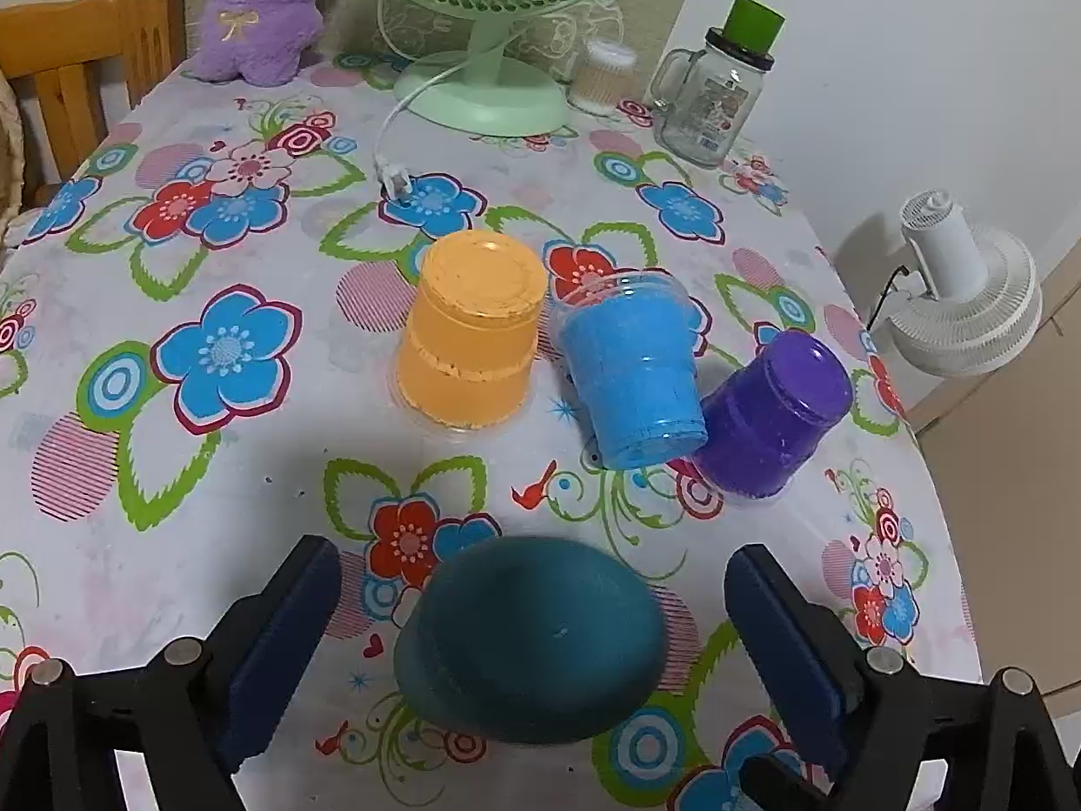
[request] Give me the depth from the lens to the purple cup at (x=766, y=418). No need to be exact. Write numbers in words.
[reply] Twenty-four centimetres.
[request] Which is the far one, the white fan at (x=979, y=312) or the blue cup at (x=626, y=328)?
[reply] The white fan.
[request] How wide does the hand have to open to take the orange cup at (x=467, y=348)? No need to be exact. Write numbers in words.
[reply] Six centimetres.
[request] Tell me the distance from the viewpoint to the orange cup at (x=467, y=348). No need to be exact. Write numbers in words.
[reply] Twenty-two centimetres.
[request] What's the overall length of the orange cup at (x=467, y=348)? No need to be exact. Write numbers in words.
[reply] Nine centimetres.
